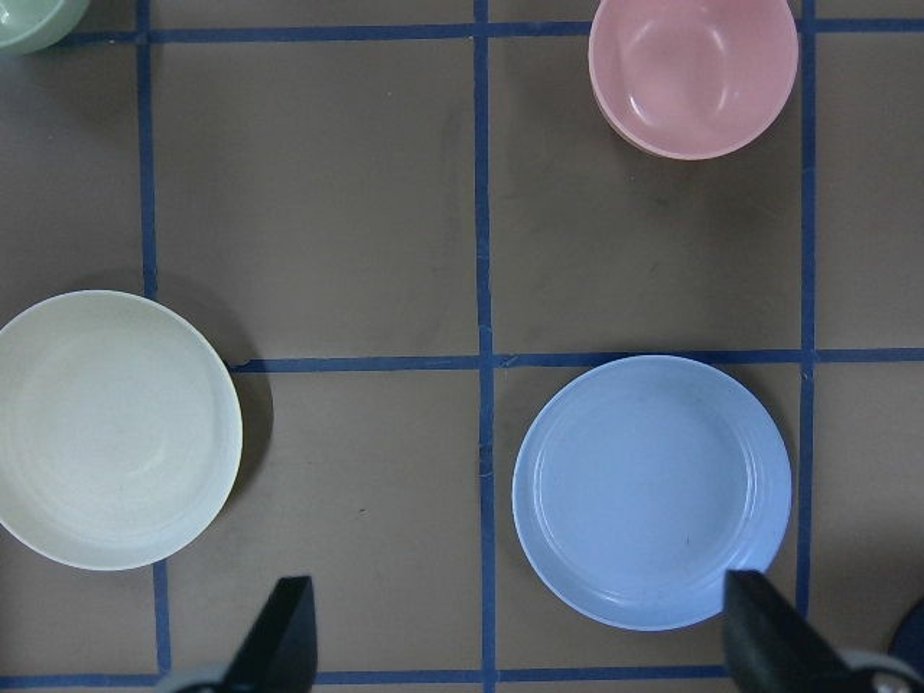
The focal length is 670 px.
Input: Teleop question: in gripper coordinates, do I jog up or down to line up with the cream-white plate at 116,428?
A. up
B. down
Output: B
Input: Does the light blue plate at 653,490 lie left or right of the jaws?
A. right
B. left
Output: A
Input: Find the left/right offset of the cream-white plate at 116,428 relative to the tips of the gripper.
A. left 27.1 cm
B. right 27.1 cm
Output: A
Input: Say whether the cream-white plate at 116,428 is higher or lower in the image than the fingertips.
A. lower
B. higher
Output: B
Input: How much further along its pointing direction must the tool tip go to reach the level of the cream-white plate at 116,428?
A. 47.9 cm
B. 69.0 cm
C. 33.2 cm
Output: C
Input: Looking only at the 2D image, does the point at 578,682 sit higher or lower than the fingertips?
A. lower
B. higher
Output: A
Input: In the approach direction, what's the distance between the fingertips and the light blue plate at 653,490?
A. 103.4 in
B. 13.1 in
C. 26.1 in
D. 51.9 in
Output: B
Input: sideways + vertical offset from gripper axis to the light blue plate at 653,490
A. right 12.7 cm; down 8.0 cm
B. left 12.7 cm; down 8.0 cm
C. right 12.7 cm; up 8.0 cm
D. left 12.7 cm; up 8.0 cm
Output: A
